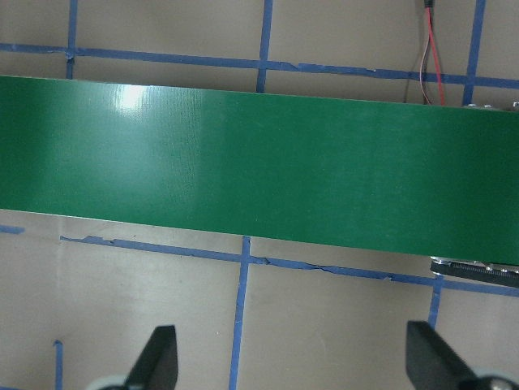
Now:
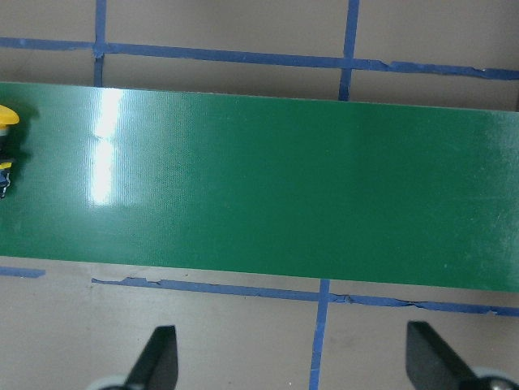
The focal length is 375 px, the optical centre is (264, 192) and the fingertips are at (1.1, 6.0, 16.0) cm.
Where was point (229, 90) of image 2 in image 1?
[169, 85]
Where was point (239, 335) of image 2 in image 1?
[176, 288]
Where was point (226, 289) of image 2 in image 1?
[165, 249]
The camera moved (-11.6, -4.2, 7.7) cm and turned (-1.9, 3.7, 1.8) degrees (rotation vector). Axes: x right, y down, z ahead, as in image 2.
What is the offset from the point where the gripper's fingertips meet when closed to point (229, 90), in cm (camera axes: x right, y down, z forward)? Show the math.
Same point in image 1: (169, 85)
Lens distortion: small
With the camera's turn undone = (169, 85) rotated by (1.9, -3.7, -1.8) degrees = (138, 73)
Disparity in x = 138 − 229 = -91 px
Pixels from centre = 138 − 264 = -126 px
Depth = (focal length × move right − pixels from centre × move ahead) ÷ disparity = (375 × (-11.6) − (-126) × 7.7) ÷ (-91) = (-4350 − (-970.2)) ÷ (-91) = -3379.8 ÷ (-91) = 37.1 cm
Right of the camera = (x − centre x) × depth ÷ focal length = (229 − 264) × 37.1 ÷ 375 = -3.5 cm
Down from the camera = (y − centre y) × depth ÷ focal length = (90 − 192) × 37.1 ÷ 375 = -10.1 cm
Offset = (right, down, depth) − fingertips = (-3.5, -10.1, 37.1) − (1.1, 6.0, 16.0) = (-4.6, -16.1, 21.1) cm
Between the fingers? no
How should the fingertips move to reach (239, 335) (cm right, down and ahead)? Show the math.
Same point in image 1: (176, 288)
Lens distortion: small
With the camera's turn undone = (176, 288) rotated by (1.9, -3.7, -1.8) degrees = (154, 279)
Disparity in x = 154 − 239 = -85 px
Pixels from centre = 154 − 264 = -110 px
Depth = (focal length × move right − pixels from centre × move ahead) ÷ disparity = (375 × (-11.6) − (-110) × 7.7) ÷ (-85) = (-4350 − (-847)) ÷ (-85) = -3503 ÷ (-85) = 41.2 cm
Right of the camera = (x − centre x) × depth ÷ focal length = (239 − 264) × 41.2 ÷ 375 = -2.7 cm
Down from the camera = (y − centre y) × depth ÷ focal length = (335 − 192) × 41.2 ÷ 375 = 15.7 cm
Offset = (right, down, depth) − fingertips = (-2.7, 15.7, 41.2) − (1.1, 6.0, 16.0) = (-3.8, 9.7, 25.2) cm
Between the fingers? no
